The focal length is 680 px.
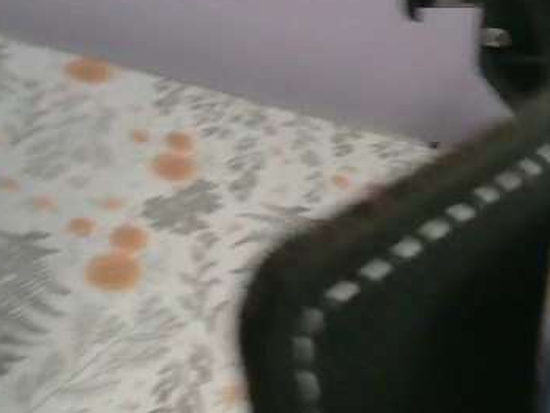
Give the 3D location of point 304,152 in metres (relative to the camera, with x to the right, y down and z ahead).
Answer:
(0.032, -0.055, 0.710)

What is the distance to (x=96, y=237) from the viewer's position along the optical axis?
56.2 centimetres

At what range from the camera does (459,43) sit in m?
0.769

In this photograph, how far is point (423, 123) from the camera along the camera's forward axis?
0.834 meters

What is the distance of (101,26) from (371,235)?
0.823m

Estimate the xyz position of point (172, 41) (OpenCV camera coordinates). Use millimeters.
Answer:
(-116, -188, 817)

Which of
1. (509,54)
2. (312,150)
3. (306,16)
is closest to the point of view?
(509,54)

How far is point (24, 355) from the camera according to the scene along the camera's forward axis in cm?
46.5

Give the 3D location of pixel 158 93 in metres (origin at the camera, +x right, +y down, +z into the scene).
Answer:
(-0.120, -0.117, 0.739)

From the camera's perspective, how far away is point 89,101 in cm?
70.4

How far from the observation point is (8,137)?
0.638 metres

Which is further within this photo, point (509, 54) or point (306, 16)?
point (306, 16)

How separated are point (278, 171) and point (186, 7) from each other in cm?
23.9

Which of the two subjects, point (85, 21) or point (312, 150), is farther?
point (85, 21)

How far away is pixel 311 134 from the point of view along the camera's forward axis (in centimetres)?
73.9

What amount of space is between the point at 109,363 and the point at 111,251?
110 mm

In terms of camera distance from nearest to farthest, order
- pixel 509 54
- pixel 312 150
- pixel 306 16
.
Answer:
1. pixel 509 54
2. pixel 312 150
3. pixel 306 16

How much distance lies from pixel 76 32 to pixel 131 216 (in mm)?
333

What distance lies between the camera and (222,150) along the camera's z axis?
68.5 centimetres

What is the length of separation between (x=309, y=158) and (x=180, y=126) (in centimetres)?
13.3

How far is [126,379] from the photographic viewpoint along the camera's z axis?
0.466m

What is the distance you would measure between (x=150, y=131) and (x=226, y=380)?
11.69 inches
